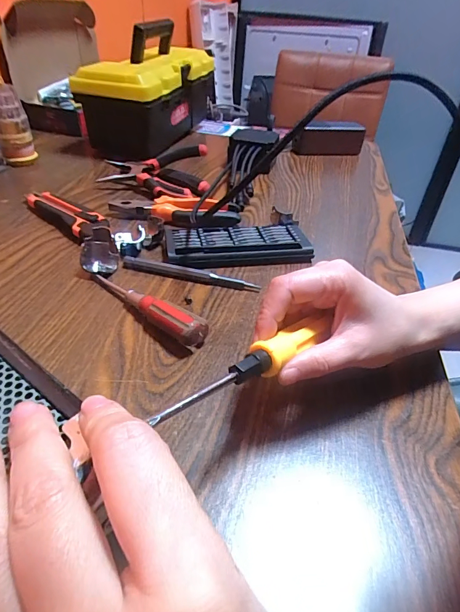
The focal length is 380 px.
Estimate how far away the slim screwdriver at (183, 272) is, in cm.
37.2
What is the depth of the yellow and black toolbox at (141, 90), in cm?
71.0
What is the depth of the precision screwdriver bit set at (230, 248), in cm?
42.5
